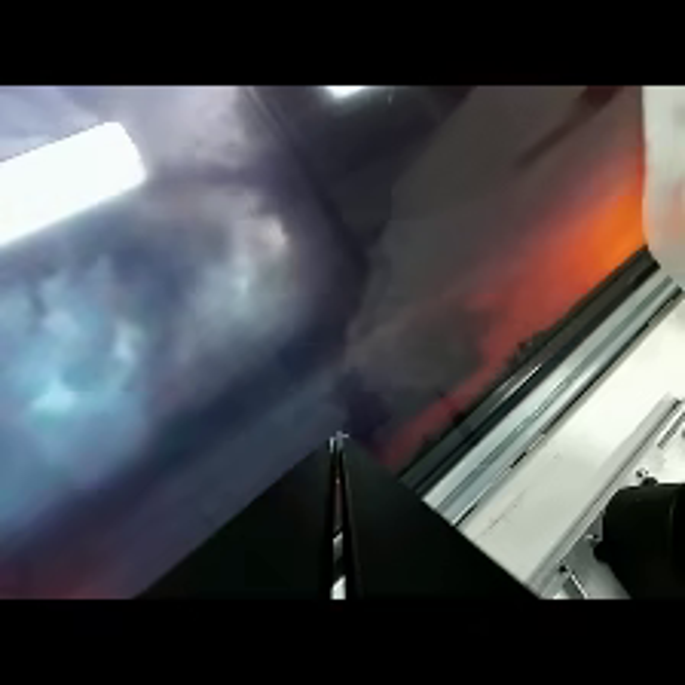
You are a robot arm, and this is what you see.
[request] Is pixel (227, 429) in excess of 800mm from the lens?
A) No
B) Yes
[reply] A
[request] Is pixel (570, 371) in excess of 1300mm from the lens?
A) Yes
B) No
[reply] B
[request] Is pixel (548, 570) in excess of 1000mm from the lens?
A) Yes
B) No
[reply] B
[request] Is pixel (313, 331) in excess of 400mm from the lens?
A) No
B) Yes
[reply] B
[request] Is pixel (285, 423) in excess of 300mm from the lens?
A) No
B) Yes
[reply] B
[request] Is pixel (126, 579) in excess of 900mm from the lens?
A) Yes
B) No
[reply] B
